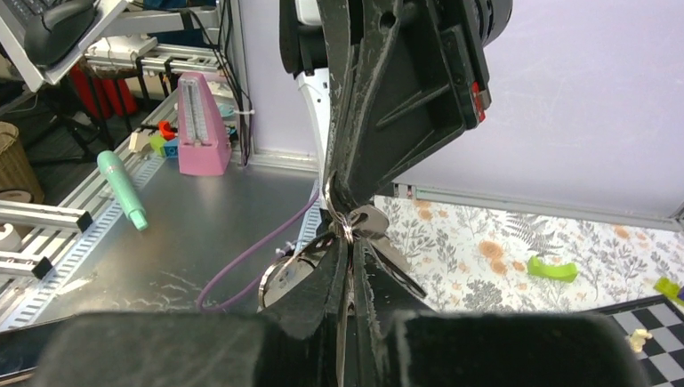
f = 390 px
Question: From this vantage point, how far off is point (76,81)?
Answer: About 225.4 centimetres.

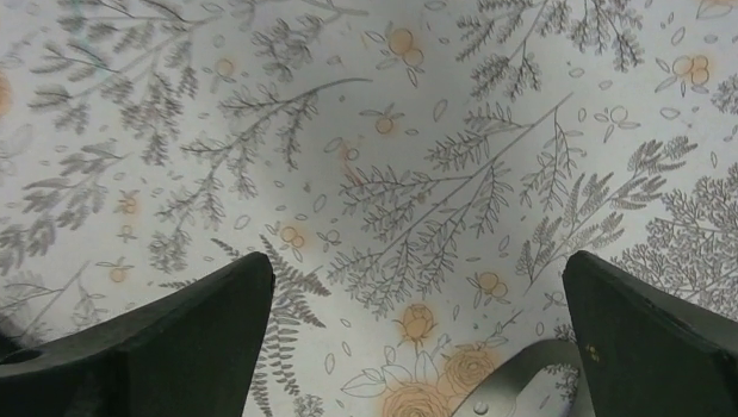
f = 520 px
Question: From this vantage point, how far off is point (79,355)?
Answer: About 8.0 centimetres.

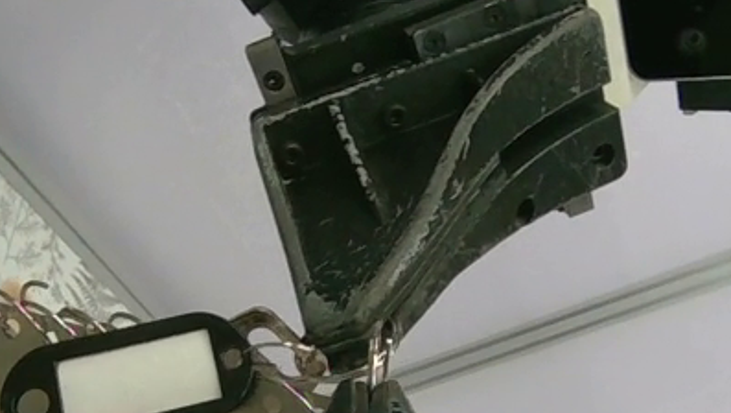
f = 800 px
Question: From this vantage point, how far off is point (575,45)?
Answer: About 21.7 centimetres.

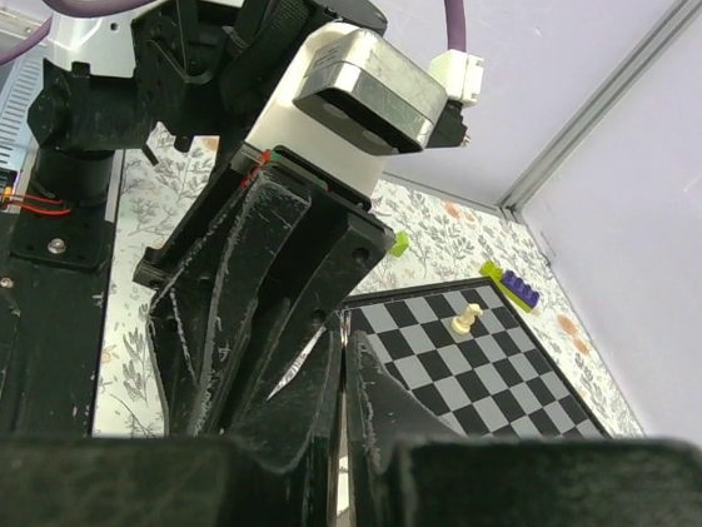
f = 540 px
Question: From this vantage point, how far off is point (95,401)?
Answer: About 40.7 centimetres.

